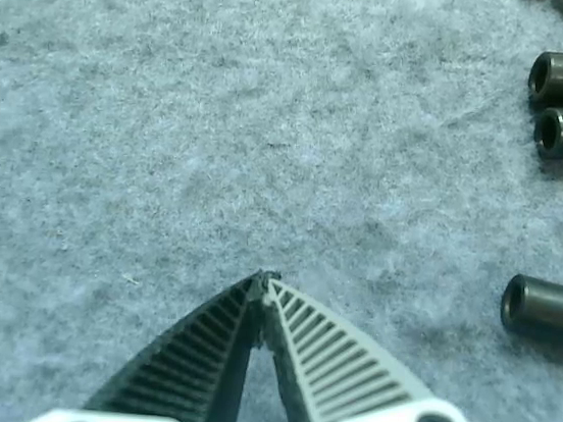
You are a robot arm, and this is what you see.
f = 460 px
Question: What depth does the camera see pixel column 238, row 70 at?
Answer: 0.183 m

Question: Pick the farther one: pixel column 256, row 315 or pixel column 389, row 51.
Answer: pixel column 389, row 51

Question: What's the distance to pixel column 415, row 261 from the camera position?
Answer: 0.156 m

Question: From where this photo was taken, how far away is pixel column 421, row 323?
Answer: 0.150 m

